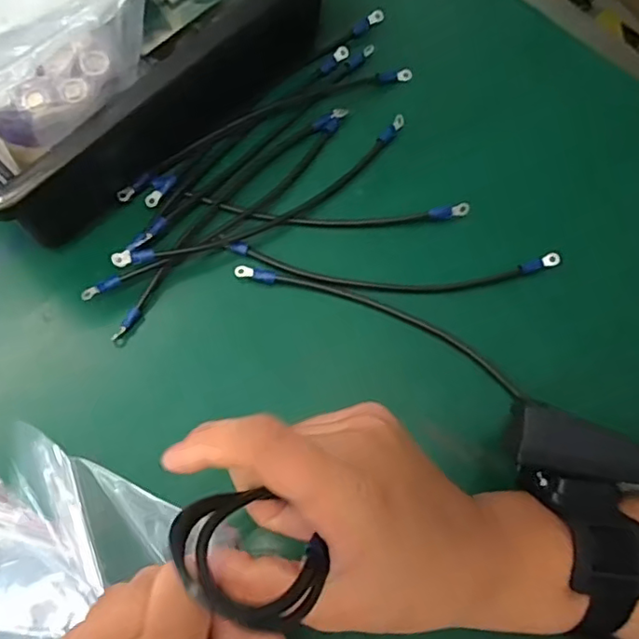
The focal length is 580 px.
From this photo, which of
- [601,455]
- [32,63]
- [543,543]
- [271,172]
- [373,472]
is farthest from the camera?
[271,172]

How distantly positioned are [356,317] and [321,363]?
0.123 ft

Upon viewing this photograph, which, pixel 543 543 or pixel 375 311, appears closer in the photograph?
pixel 543 543

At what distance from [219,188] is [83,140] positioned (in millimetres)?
99

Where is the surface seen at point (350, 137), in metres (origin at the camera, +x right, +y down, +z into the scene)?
(0.019, -0.124, 0.433)

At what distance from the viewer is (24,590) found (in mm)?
300

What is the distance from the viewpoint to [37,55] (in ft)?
1.091

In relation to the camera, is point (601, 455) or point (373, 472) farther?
point (601, 455)

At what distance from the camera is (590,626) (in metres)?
0.258

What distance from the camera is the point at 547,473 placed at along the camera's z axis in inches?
11.16

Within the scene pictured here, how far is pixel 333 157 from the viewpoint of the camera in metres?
0.426

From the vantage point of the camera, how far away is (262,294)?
0.386 m

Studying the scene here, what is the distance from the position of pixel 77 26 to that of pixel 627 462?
14.50 inches

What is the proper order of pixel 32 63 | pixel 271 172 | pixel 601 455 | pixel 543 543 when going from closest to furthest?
1. pixel 543 543
2. pixel 601 455
3. pixel 32 63
4. pixel 271 172

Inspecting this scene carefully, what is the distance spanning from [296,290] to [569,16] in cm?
144.7

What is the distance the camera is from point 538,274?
0.398 m

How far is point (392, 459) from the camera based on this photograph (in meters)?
0.243

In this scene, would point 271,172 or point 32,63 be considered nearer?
point 32,63

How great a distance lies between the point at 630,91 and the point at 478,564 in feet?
1.194

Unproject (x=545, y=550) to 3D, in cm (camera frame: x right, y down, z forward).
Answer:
(9.7, 10.2, 25.4)

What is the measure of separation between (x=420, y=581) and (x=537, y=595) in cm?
5.9

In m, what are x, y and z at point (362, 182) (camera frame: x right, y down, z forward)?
(0.027, -0.091, 0.421)

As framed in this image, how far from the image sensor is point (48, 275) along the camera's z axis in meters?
0.388
